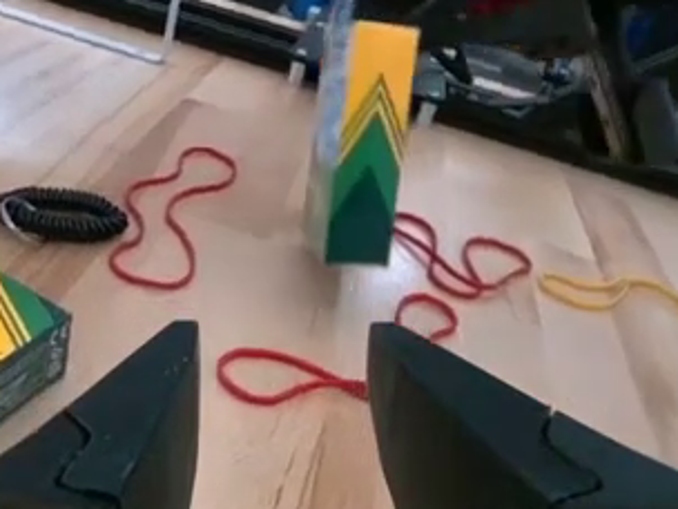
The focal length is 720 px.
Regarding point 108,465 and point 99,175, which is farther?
point 99,175

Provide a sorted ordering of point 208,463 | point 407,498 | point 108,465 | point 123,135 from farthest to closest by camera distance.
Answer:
point 123,135 → point 208,463 → point 407,498 → point 108,465

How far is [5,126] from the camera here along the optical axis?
0.37 metres

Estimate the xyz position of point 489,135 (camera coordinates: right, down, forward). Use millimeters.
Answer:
(116, -95, 597)

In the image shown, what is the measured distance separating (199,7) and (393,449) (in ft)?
1.97

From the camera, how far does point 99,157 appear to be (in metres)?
0.38

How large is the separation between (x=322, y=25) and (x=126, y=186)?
0.35 meters

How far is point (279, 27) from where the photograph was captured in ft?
2.10

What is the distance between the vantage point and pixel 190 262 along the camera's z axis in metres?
0.32

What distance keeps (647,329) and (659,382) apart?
4.7 cm

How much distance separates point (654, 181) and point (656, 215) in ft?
0.19

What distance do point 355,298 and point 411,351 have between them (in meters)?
0.24

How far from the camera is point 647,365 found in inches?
14.70

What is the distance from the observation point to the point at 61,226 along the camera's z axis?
0.974ft

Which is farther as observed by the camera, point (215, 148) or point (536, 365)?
point (215, 148)

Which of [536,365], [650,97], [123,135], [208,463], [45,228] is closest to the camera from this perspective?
[208,463]

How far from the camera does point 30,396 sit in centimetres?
22.0

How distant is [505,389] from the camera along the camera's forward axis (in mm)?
84

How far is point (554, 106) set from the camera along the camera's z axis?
0.59 meters

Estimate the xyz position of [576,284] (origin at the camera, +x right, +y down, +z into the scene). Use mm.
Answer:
(128, 16, 423)

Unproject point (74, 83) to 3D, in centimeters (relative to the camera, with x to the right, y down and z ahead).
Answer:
(-17.3, -11.2, 44.9)

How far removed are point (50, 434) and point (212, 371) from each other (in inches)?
7.90
